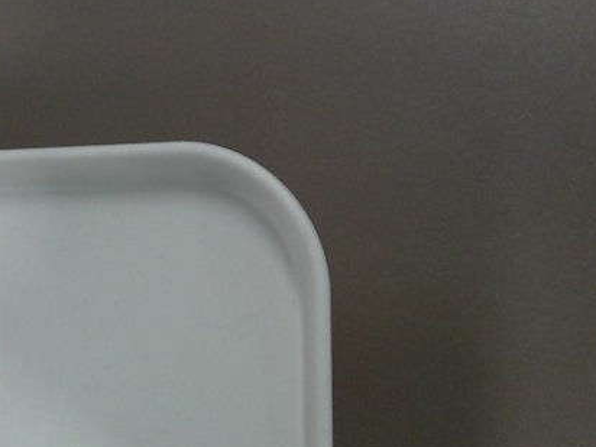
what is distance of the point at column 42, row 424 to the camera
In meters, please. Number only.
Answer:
0.186
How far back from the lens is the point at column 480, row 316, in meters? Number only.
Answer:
0.223
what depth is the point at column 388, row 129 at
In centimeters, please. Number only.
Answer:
22.7
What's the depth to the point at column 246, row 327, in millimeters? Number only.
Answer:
186
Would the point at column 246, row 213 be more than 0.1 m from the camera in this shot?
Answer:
yes
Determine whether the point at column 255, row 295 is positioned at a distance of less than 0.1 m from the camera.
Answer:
no
